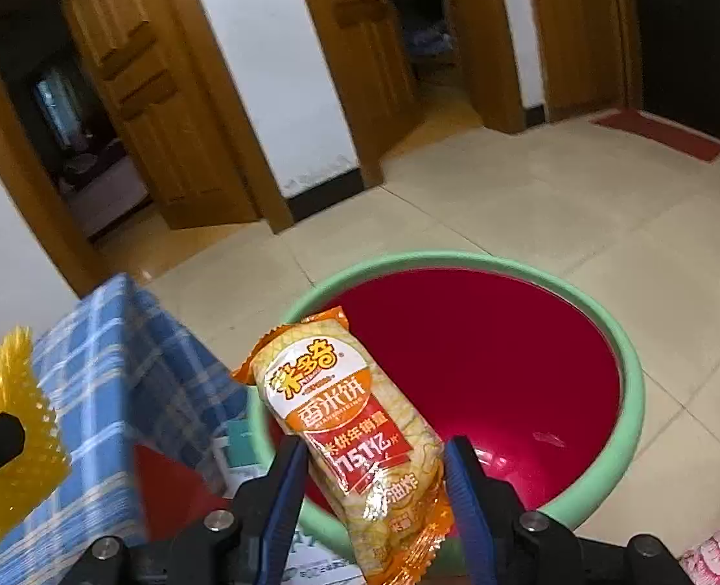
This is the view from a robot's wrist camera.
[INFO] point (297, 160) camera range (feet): 5.1
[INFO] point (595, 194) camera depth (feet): 4.2
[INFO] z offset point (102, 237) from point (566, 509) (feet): 9.0
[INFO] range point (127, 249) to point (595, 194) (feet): 8.6
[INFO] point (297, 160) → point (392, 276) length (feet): 4.5
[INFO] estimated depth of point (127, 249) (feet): 7.6
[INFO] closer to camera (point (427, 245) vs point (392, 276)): point (392, 276)
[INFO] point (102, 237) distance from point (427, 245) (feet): 9.6
